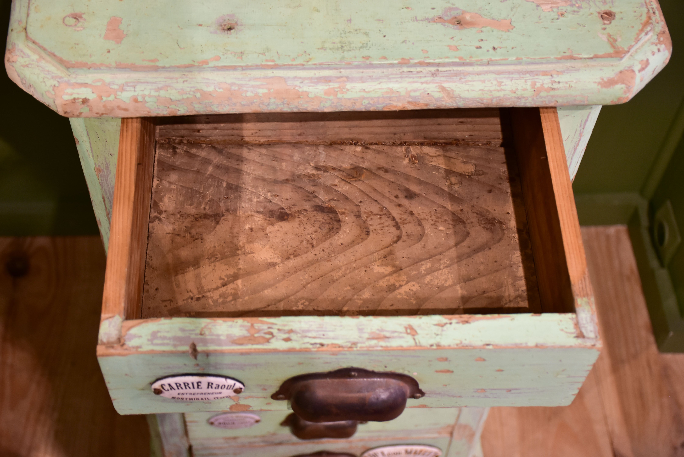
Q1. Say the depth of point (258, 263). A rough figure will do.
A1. around 65 cm

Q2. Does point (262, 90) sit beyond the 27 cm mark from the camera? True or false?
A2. true

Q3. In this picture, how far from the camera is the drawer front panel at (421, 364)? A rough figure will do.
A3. around 58 cm

